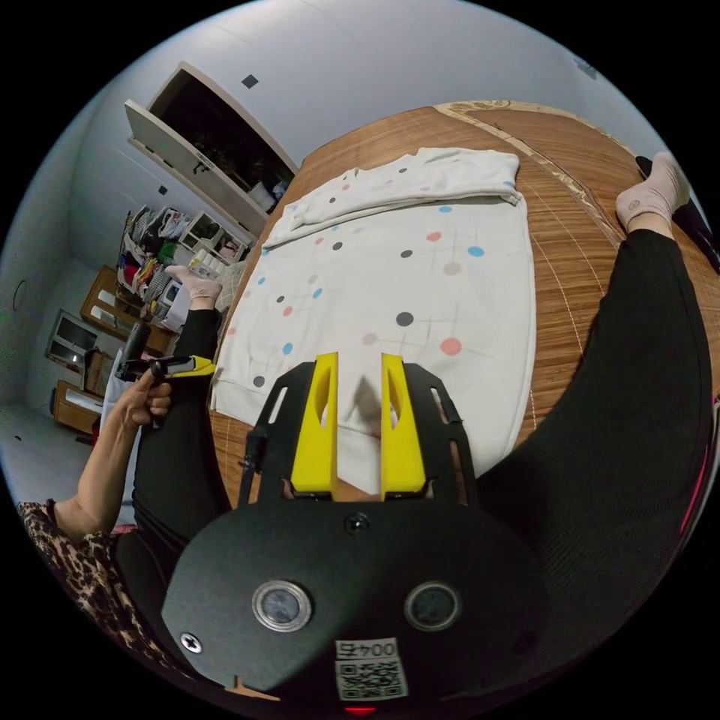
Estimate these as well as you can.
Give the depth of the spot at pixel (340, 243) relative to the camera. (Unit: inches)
16.9 in

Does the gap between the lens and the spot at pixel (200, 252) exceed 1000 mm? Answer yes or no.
Yes

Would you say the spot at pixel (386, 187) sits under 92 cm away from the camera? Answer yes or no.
Yes

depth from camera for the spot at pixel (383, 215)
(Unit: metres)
0.393 m

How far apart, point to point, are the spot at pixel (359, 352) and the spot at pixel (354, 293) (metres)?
0.117 m

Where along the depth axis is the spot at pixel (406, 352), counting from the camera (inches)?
11.1 in

